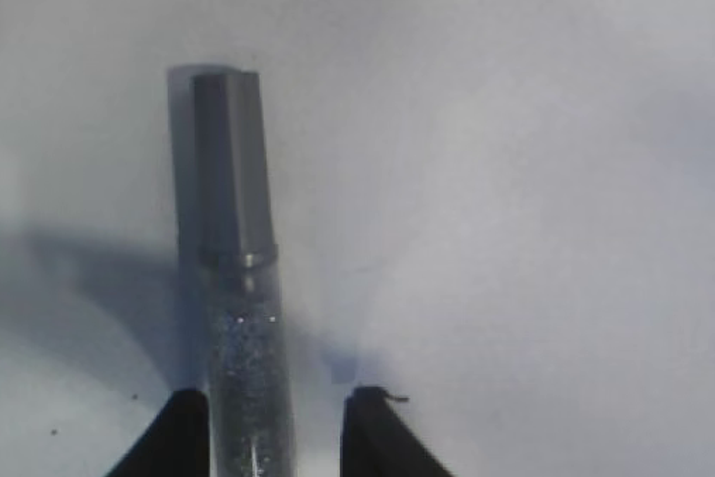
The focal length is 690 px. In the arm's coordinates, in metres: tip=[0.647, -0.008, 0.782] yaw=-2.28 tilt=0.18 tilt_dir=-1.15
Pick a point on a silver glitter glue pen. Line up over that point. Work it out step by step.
Silver glitter glue pen: pixel (237, 257)
Going straight down, the gripper lands at: (274, 426)
Offset right in the picture ≈ -0.007 m
Offset up in the picture ≈ 0.031 m
Picture right, in the arm's axes = (cos(yaw), sin(yaw)) = (cos(-2.28), sin(-2.28)) = (-0.651, -0.759)
Picture up, in the arm's axes = (-sin(yaw), cos(yaw)) = (0.759, -0.651)
Move = offset right × picture right + offset up × picture up = -0.007 × (-0.651, -0.759) + 0.031 × (0.759, -0.651) = (0.028, -0.015) m
Goal = tip + move = (0.647, -0.008) + (0.028, -0.015) = (0.675, -0.023) m
Length of the move = √(0.028² + (-0.015)²) = 0.032 m
Lined up already (within 0.02 m)? 0.032 ≥ 0.02, so no
